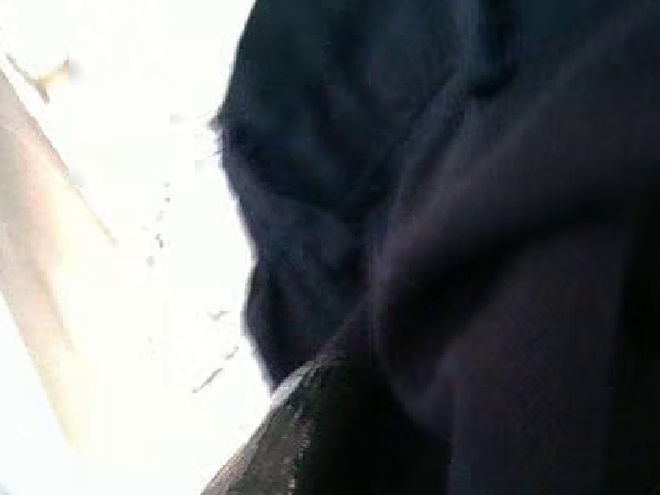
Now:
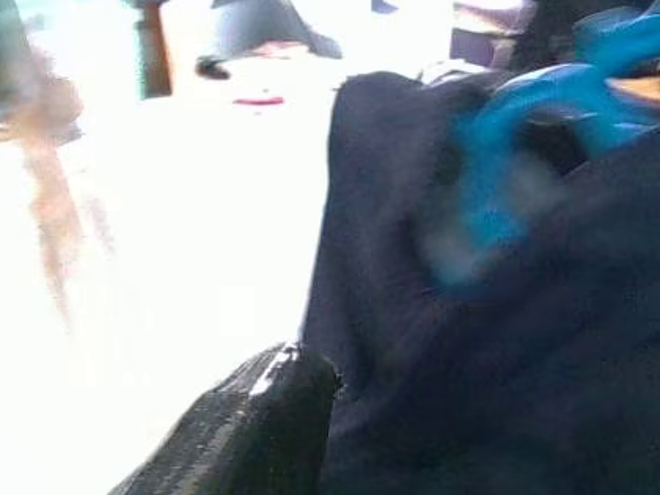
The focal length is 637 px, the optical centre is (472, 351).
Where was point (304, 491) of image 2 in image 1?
on the gripper
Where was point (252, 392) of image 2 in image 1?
on the gripper
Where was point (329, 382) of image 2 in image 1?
on the gripper
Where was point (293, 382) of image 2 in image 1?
on the gripper
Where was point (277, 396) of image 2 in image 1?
on the gripper
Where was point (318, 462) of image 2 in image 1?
on the gripper
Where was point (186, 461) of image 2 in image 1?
on the gripper
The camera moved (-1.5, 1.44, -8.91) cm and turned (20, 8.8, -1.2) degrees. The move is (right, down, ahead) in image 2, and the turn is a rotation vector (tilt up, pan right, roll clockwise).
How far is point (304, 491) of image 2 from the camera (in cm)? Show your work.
Same point in image 1: it moves with the camera, so can't triangulate
Depth by eye ≈ 8.8 cm
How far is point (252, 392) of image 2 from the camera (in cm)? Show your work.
Same point in image 1: it moves with the camera, so can't triangulate
Depth by eye ≈ 7.8 cm
